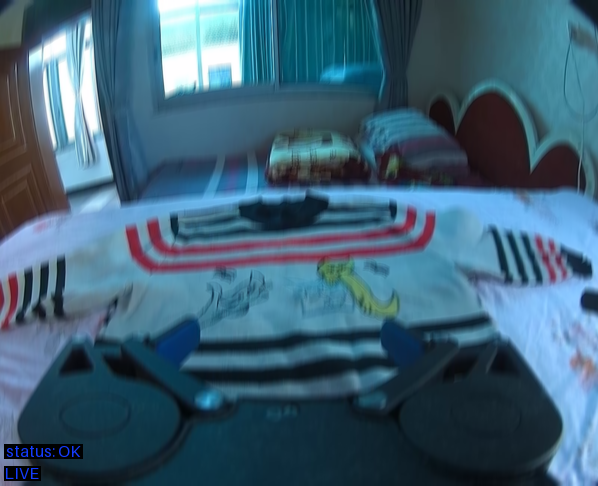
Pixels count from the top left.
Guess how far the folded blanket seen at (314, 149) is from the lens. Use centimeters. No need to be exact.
Roughly 130cm from the viewpoint.
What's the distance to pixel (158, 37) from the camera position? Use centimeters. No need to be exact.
126cm, roughly.
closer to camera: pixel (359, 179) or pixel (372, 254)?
Should be pixel (372, 254).
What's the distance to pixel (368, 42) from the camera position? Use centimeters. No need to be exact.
It's about 192cm away.
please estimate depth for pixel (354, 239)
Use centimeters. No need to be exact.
Pixel (354, 239) sits about 39cm away.
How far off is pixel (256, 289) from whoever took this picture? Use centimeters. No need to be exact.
Its depth is about 31cm.
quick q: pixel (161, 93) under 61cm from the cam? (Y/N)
N.
